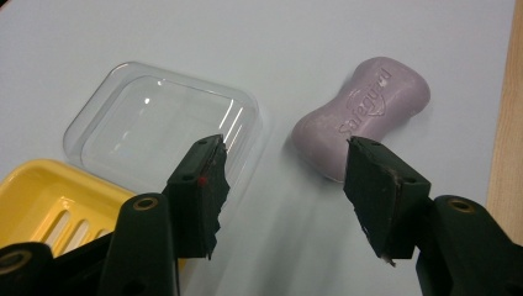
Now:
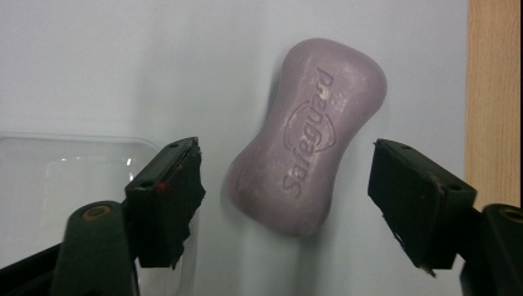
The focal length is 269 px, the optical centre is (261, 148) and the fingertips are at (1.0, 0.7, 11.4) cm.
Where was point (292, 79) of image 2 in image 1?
[362, 72]
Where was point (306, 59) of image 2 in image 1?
[374, 62]
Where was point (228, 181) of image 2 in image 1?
[300, 123]
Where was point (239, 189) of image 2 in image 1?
[306, 127]
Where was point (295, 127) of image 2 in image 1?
[357, 97]
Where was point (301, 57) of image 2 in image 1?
[371, 61]
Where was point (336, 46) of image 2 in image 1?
[397, 62]
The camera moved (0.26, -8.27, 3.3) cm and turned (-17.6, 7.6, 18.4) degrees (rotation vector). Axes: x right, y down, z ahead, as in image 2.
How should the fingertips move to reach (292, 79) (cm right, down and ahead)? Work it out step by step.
Same point in image 1: (362, 72)
Lens distortion: small
With the camera's turn undone = (362, 72) rotated by (17.6, -7.6, -18.4) degrees = (290, -51)
Parallax in y = -51 - 79 = -130 px
Pixels from centre = -51 - 148 = -199 px
Depth = (focal length * move down - pixels from centre * move ahead) / parallax = (269 * (-8.27) - (-199) * 3.3) / (-130) = (-2224.63 - (-656.7)) / (-130) = -1567.93 / (-130) = 12.1 cm
Right of the camera = (x - centre x) * depth / focal length = (292 - 261) * 12.1 / 269 = 1.4 cm
Down from the camera = (y - centre y) * depth / focal length = (79 - 148) * 12.1 / 269 = -3.1 cm
From the fingertips = (right, down, depth) - fingertips = (1.4, -3.1, 12.1) - (1.0, 0.7, 11.4) = (0.4, -3.8, 0.7) cm
Between the fingers? no
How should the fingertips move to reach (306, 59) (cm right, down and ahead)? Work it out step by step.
Same point in image 1: (374, 62)
Lens distortion: small
With the camera's turn undone = (374, 62) rotated by (17.6, -7.6, -18.4) degrees = (300, -68)
Parallax in y = -68 - 59 = -127 px
Pixels from centre = -68 - 148 = -216 px
Depth = (focal length * move down - pixels from centre * move ahead) / parallax = (269 * (-8.27) - (-216) * 3.3) / (-127) = (-2224.63 - (-712.8)) / (-127) = -1511.83 / (-127) = 11.9 cm
Right of the camera = (x - centre x) * depth / focal length = (306 - 261) * 11.9 / 269 = 2.0 cm
Down from the camera = (y - centre y) * depth / focal length = (59 - 148) * 11.9 / 269 = -3.9 cm
From the fingertips = (right, down, depth) - fingertips = (2.0, -3.9, 11.9) - (1.0, 0.7, 11.4) = (1.0, -4.6, 0.5) cm
Between the fingers? no
